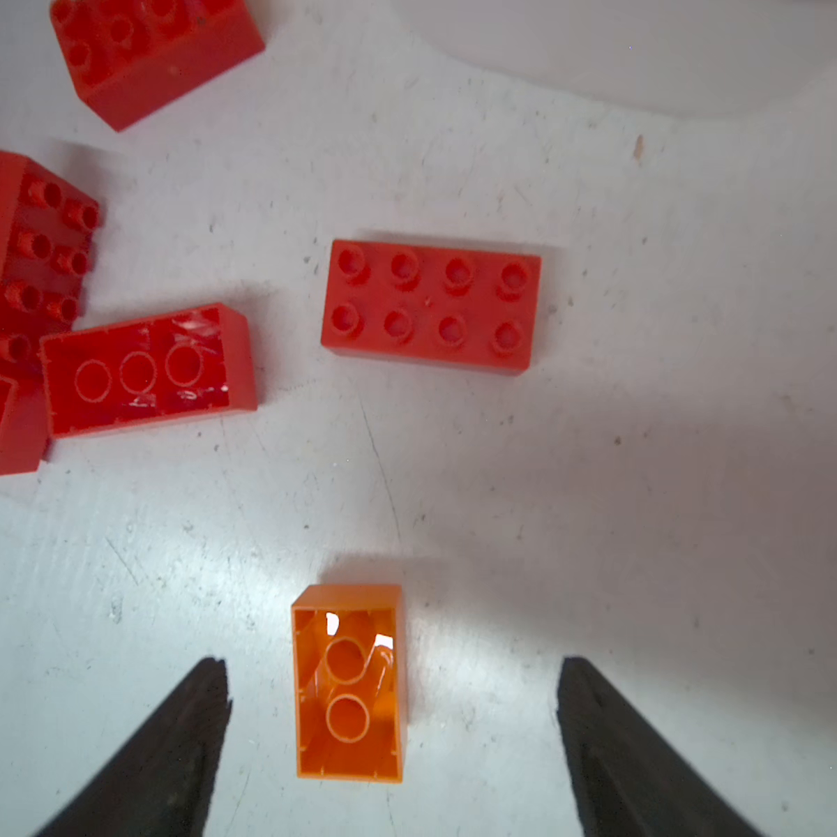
**Relative to the gripper, how far over to the left or right is the white container at (675, 56)?**
Right 94 mm

**Left or right: which way must the jaws travel to line up with the studs-up red brick at (145, 50)?**
Left

**From the tips of the fingers, how far forward along the approach axis is the white container at (675, 56)?**
118 mm

